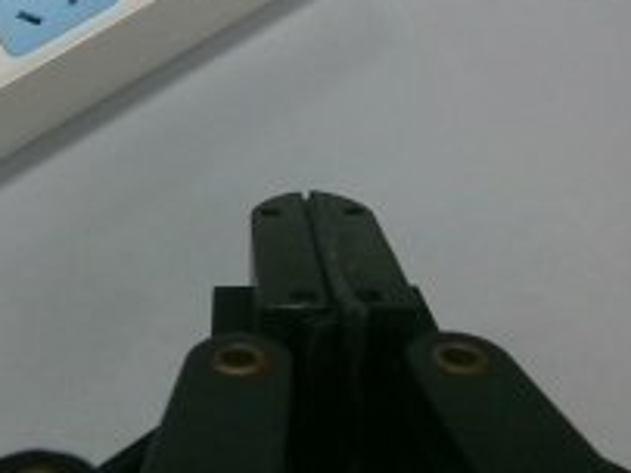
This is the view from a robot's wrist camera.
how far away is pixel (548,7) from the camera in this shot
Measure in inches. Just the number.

8.6

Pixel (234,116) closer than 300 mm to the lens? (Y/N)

Y

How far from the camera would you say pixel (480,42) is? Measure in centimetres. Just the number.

21.2

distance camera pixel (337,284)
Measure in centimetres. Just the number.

8.8

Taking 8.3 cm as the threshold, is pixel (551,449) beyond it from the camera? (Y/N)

N

